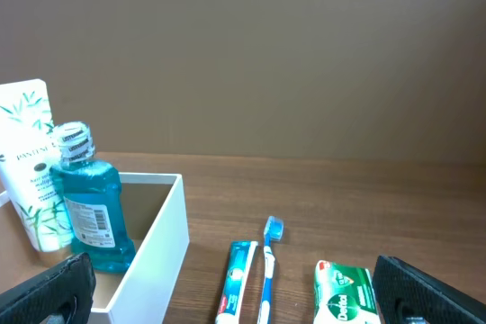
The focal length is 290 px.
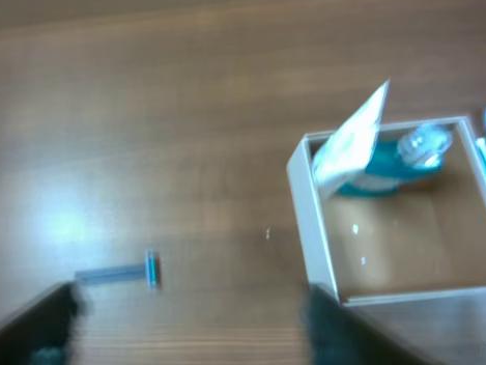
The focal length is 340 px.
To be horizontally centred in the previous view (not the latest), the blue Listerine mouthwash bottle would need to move right.
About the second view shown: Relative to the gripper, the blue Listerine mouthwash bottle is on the right.
